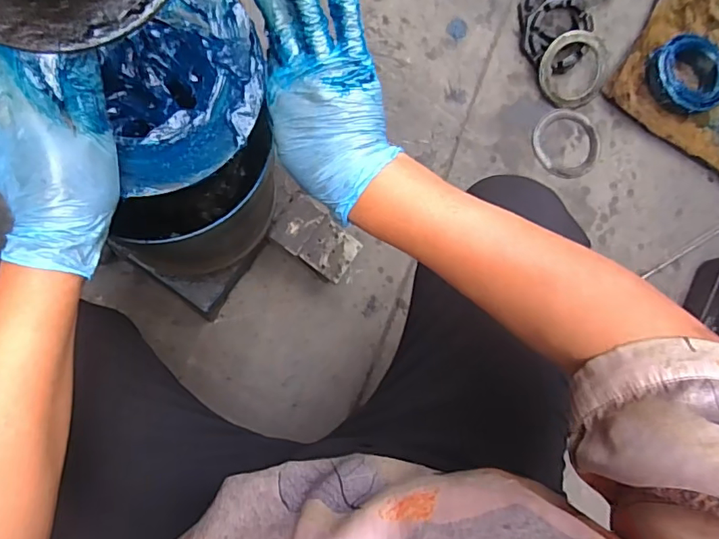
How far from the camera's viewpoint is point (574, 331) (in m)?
0.32

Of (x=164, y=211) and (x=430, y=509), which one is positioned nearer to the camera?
(x=430, y=509)

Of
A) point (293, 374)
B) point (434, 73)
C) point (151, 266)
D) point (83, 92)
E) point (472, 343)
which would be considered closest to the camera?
point (83, 92)

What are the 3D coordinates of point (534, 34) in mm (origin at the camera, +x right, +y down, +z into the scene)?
(296, -401, 889)

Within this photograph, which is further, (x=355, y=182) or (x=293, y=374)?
(x=293, y=374)

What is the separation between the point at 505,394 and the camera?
471 mm

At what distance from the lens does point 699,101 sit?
982 millimetres

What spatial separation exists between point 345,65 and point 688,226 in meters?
0.85

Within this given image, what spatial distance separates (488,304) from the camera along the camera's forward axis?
1.149ft

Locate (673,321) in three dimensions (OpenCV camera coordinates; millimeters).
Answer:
(185, 31, 316)

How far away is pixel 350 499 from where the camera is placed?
0.996 feet

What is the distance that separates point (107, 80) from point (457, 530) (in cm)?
39.0

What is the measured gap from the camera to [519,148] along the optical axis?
2.944ft

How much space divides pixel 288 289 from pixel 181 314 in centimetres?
17.3

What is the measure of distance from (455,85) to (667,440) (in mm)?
754

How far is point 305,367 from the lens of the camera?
796mm

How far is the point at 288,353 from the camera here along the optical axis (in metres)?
0.79

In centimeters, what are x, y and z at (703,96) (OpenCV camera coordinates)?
(62.8, -31.8, 98.2)

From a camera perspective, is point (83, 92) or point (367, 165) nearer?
point (83, 92)

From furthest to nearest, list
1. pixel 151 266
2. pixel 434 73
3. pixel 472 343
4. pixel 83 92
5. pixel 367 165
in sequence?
pixel 434 73
pixel 151 266
pixel 472 343
pixel 367 165
pixel 83 92

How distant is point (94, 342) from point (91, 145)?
26.5cm

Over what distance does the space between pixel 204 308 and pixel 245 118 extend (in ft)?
1.36

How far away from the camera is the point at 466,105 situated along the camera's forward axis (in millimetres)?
899
